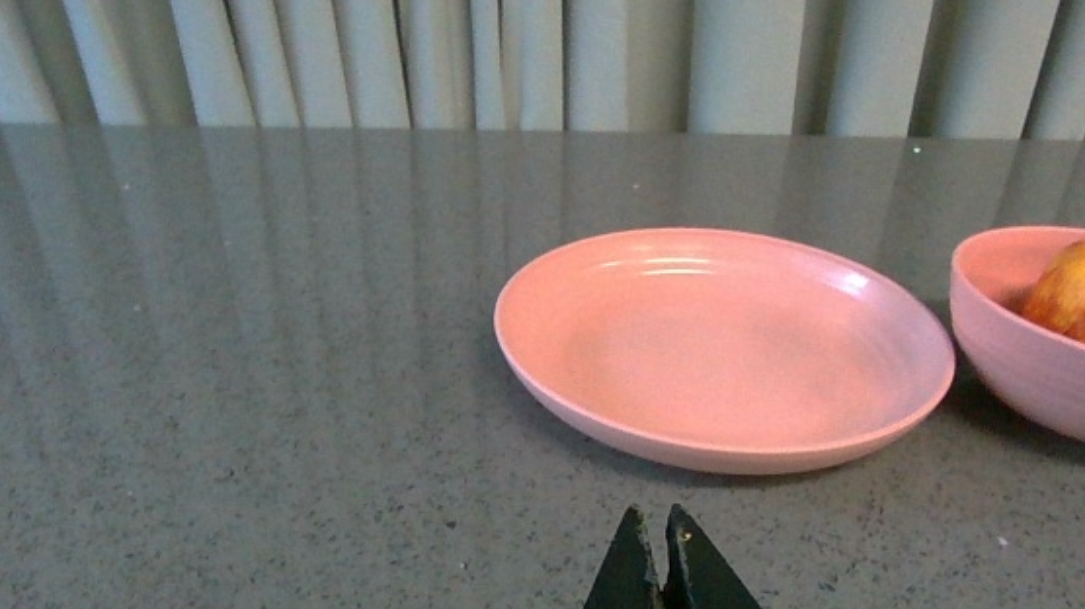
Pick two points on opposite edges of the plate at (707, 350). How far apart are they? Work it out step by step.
True size ≈ 18.2 cm
Edge pixels: (496, 331), (951, 372)
Apparent size = √((951 - 496)² + (372 - 331)²) = 457 px
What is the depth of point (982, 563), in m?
0.25
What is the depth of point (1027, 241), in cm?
36.2
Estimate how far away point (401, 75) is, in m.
0.69
